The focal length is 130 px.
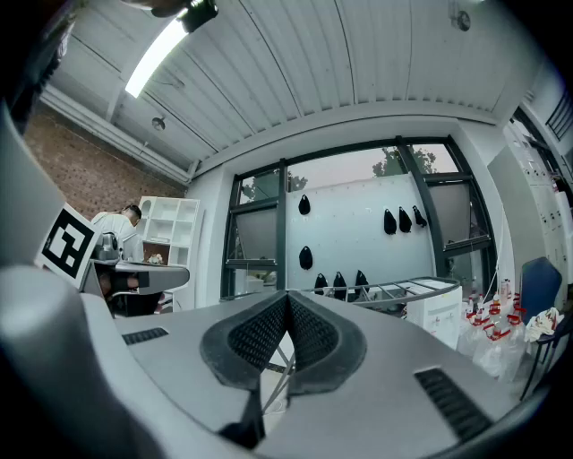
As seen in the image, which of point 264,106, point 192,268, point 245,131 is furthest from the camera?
point 245,131

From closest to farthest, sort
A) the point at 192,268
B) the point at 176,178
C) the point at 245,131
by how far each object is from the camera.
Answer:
1. the point at 192,268
2. the point at 245,131
3. the point at 176,178

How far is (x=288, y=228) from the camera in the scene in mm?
1662

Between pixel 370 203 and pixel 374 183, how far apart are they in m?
0.273

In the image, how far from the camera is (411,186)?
119.8cm

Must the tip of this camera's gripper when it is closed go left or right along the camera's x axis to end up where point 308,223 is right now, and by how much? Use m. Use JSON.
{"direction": "right", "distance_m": 0.243}

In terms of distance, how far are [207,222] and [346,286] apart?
1952 millimetres

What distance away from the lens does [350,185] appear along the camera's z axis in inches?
59.01

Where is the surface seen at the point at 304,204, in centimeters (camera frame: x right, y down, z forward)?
(20.2, -23.2, 163.5)

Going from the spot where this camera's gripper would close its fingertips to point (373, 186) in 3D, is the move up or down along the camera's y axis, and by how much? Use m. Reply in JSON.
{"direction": "up", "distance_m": 0.490}

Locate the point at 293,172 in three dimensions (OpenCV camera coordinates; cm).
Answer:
(7.0, -74.9, 190.4)

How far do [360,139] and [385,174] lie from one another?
571 millimetres

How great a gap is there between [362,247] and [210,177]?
8.201 feet

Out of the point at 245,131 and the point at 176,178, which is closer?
the point at 245,131

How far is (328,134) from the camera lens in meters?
1.476

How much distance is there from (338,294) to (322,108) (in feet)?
7.138

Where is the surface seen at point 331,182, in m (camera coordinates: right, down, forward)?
(0.544, -0.519, 1.617)

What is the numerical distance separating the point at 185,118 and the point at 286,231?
6.952 feet

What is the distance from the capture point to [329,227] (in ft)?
4.815

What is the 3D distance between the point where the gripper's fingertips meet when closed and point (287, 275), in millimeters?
1503

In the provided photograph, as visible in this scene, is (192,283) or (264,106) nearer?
(264,106)

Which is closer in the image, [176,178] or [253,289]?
[253,289]

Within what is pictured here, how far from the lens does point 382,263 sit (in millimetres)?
1158

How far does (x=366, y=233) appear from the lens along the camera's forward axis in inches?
51.03

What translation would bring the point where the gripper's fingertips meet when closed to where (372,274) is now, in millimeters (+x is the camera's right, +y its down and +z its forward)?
(845, 454, 1061)

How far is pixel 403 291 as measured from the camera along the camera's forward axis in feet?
3.408

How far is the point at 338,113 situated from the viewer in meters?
1.348
